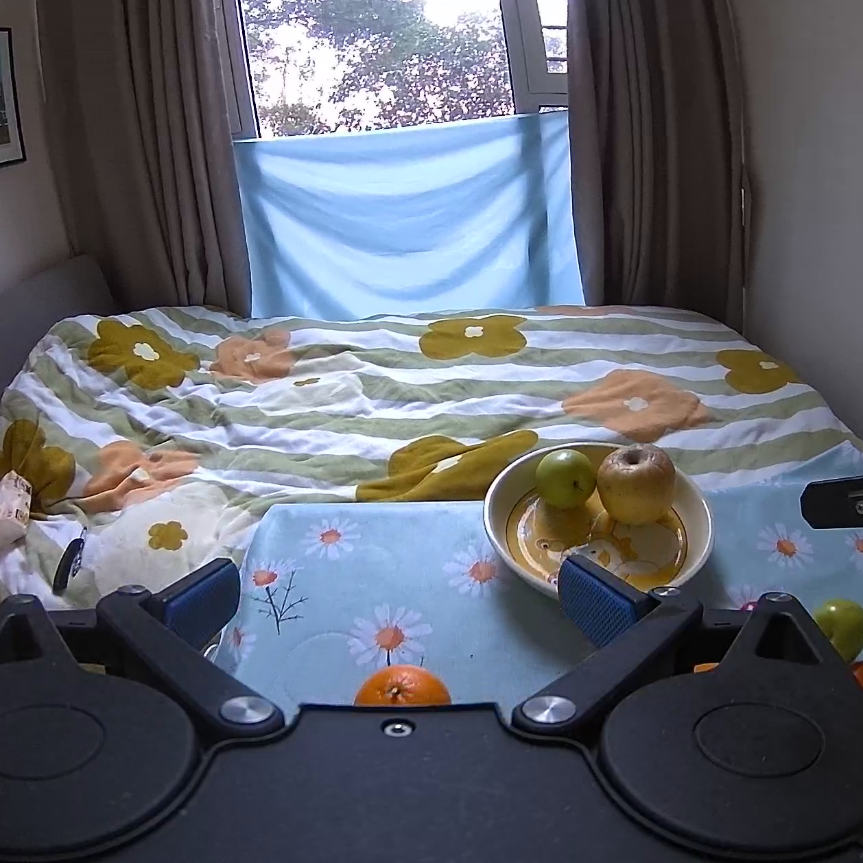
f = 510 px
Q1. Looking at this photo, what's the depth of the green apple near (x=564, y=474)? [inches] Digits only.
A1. 17

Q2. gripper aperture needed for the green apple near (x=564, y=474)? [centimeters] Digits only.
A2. 5

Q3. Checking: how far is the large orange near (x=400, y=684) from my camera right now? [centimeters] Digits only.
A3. 28

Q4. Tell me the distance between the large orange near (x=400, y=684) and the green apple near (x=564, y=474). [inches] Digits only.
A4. 9

